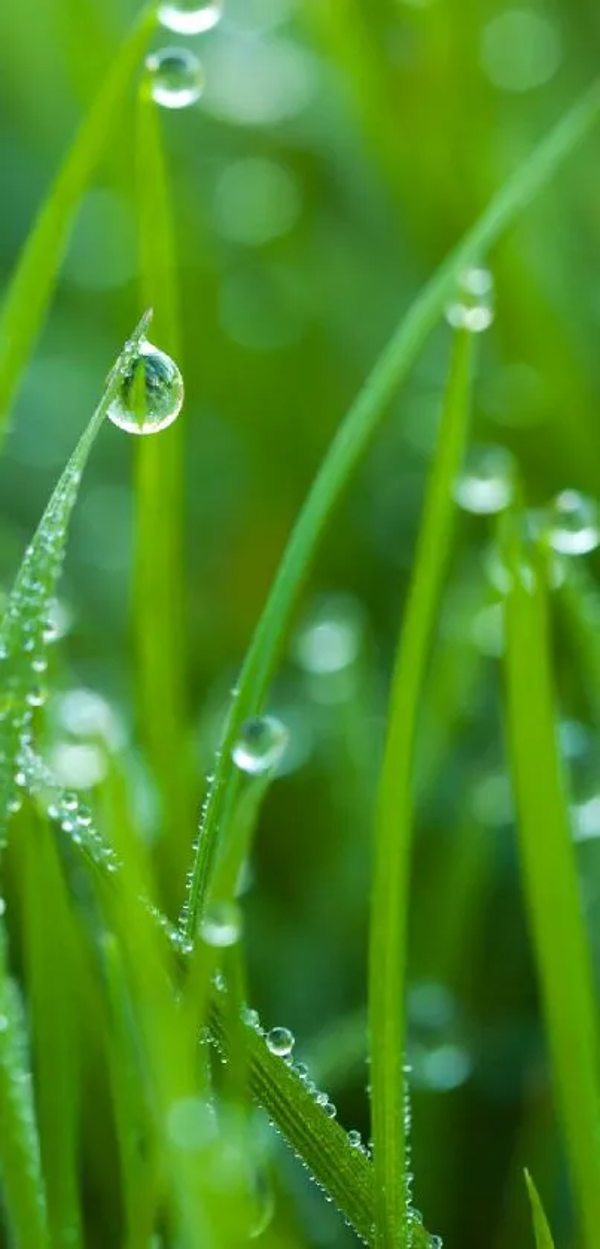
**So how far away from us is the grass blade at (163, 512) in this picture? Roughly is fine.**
Around 4 inches.

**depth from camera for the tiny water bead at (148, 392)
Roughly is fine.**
Around 3 inches.

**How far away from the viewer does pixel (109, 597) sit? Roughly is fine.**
Around 5 inches.

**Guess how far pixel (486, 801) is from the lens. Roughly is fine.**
Around 4 inches.

